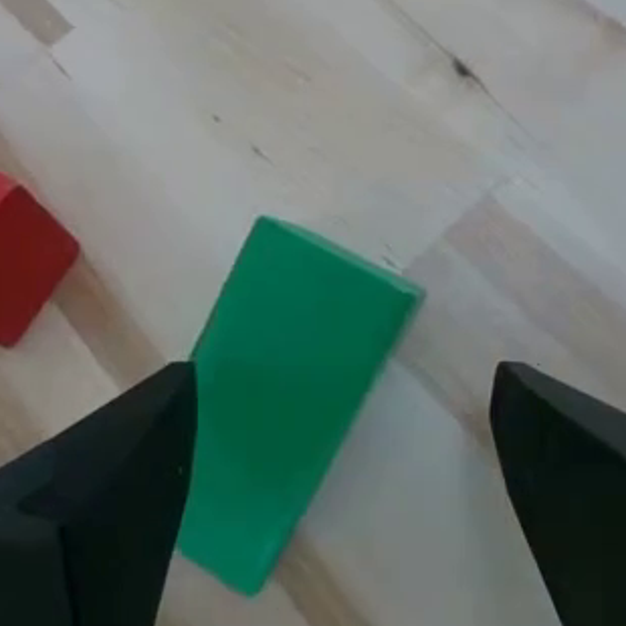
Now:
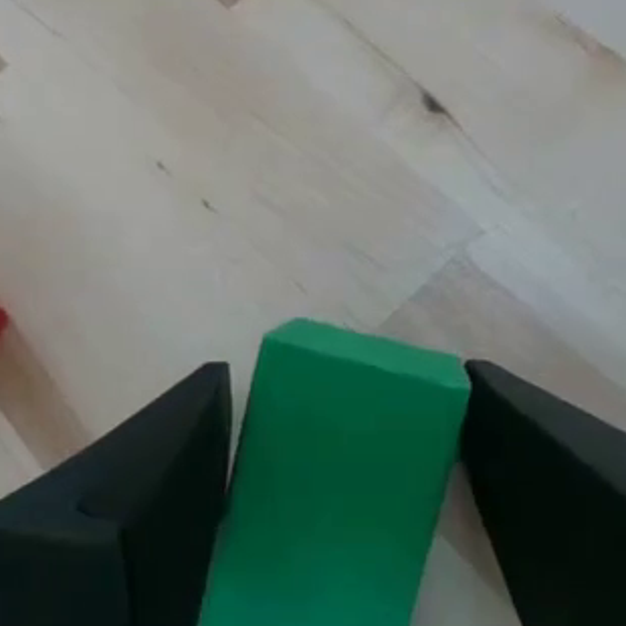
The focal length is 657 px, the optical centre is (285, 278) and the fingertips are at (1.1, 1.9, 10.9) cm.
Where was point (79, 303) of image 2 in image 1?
[144, 238]
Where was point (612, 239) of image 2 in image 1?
[620, 189]
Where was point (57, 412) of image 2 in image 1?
[128, 335]
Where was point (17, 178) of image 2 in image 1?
[84, 128]
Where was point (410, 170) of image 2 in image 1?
[442, 125]
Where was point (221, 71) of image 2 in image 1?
[269, 37]
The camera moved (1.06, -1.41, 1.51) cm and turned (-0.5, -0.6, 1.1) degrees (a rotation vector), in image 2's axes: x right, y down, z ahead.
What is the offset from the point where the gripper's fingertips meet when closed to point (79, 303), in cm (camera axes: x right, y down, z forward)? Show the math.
Same point in image 1: (144, 238)
Lens distortion: small
With the camera's turn undone = (144, 238) rotated by (0.5, 0.6, -1.1) degrees = (150, 235)
Shift in x = 150 - 79 = 71 px
Pixels from centre = 150 - 285 = -135 px
Depth = (focal length * move right - pixels from centre * move ahead) / shift = (657 * 1.06 - (-135) * 1.51) / 71 = (696.42 - (-203.85)) / 71 = 900.27 / 71 = 12.7 cm
Right of the camera = (x - centre x) * depth / focal length = (79 - 285) * 12.7 / 657 = -4.0 cm
Down from the camera = (y - centre y) * depth / focal length = (303 - 278) * 12.7 / 657 = 0.5 cm
Offset = (right, down, depth) - fingertips = (-4.0, 0.5, 12.7) - (1.1, 1.9, 10.9) = (-5.1, -1.4, 1.8) cm
Between the fingers? no
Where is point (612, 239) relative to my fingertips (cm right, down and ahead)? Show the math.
Same point in image 1: (620, 189)
Lens distortion: small
With the camera's turn undone = (620, 189) rotated by (0.5, 0.6, -1.1) degrees = (627, 176)
Shift in y = 176 - 239 = -63 px
Pixels from centre = 176 - 278 = -102 px
Depth = (focal length * move down - pixels from centre * move ahead) / shift = (657 * (-1.41) - (-102) * 1.51) / (-63) = (-926.37 - (-154.02)) / (-63) = -772.35 / (-63) = 12.3 cm
Right of the camera = (x - centre x) * depth / focal length = (612 - 285) * 12.3 / 657 = 6.1 cm
Down from the camera = (y - centre y) * depth / focal length = (239 - 278) * 12.3 / 657 = -0.7 cm
Offset = (right, down, depth) - fingertips = (6.1, -0.7, 12.3) - (1.1, 1.9, 10.9) = (5.0, -2.6, 1.4) cm
Between the fingers? no
